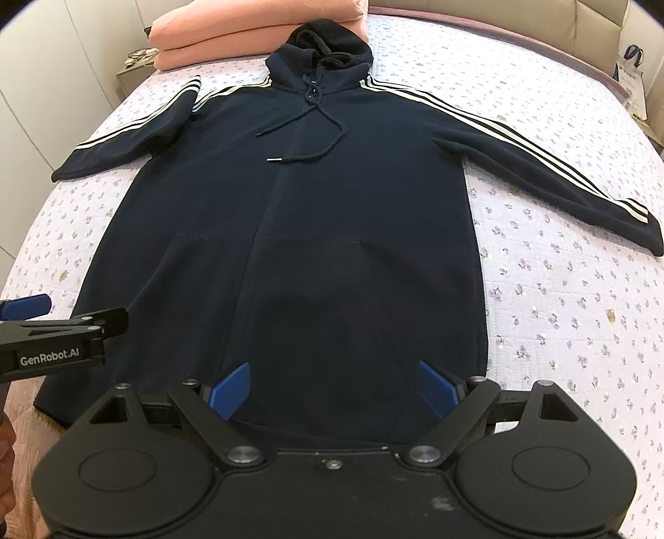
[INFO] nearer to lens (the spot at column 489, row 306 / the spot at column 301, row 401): spot at column 301, row 401
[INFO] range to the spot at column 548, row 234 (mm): 330
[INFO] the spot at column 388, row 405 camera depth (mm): 243
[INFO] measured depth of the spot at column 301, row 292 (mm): 292
